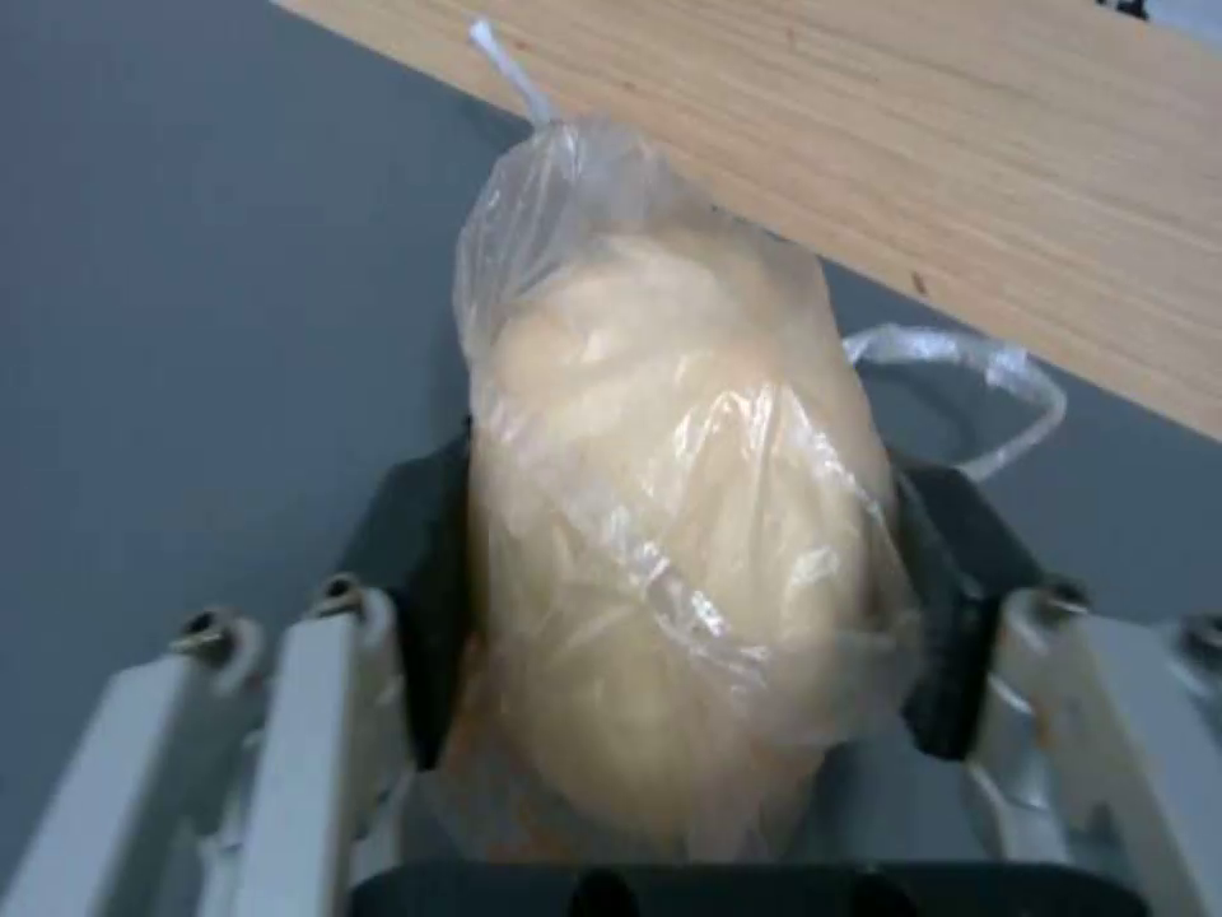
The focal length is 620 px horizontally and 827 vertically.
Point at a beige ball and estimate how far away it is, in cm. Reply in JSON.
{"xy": [681, 475], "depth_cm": 8.8}
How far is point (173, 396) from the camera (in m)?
0.137
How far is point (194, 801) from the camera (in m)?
0.067
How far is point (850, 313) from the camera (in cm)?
17.1
